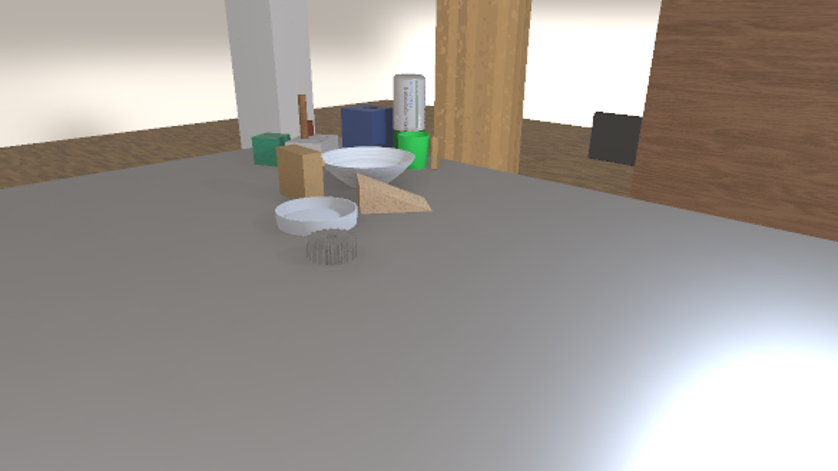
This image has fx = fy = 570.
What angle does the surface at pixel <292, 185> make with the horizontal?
about 90 degrees
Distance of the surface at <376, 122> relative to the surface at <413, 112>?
about 0.07m
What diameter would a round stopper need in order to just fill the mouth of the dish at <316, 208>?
about 0.09m
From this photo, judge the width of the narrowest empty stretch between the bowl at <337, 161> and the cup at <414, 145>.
about 0.03m
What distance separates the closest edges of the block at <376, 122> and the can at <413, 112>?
about 0.01m
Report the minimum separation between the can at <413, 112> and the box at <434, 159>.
about 0.04m
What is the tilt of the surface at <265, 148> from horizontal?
about 90 degrees
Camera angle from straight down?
about 70 degrees
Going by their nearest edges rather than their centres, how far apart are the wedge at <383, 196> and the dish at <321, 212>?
about 0.01m
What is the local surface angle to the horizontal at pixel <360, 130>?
about 90 degrees
